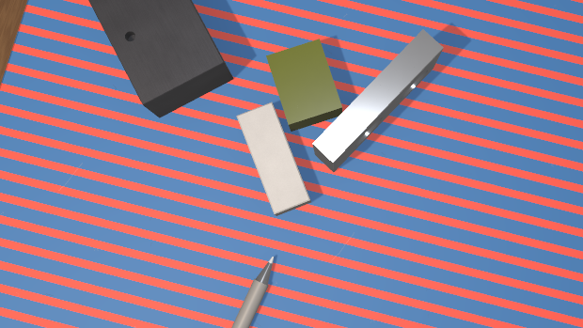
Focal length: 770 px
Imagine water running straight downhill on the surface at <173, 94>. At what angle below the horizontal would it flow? Roughly 89 degrees.
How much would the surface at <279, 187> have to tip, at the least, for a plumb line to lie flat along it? Roughly 90 degrees.
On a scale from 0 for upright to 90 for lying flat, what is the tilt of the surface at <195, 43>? Roughly 90 degrees.
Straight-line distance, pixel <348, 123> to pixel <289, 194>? Roughly 3.0 in.
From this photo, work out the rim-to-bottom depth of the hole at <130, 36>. Roughly 0.4 in.
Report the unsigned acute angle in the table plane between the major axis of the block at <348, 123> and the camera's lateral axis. Roughly 46 degrees.
